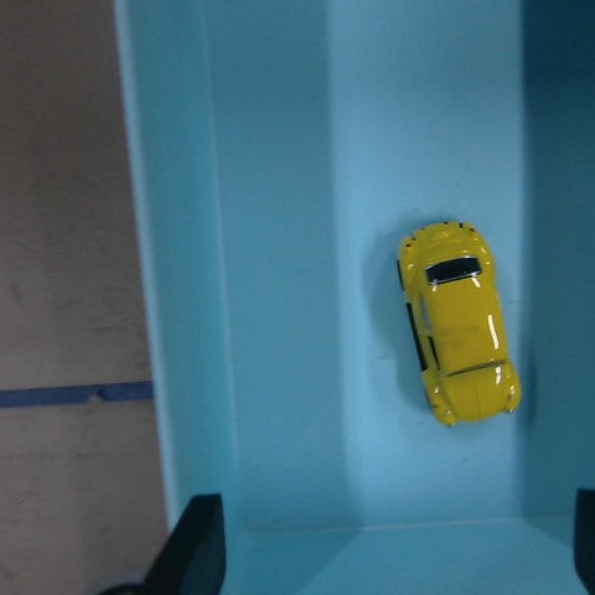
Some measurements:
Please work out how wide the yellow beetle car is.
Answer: About 4.4 cm.
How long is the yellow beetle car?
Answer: About 10.0 cm.
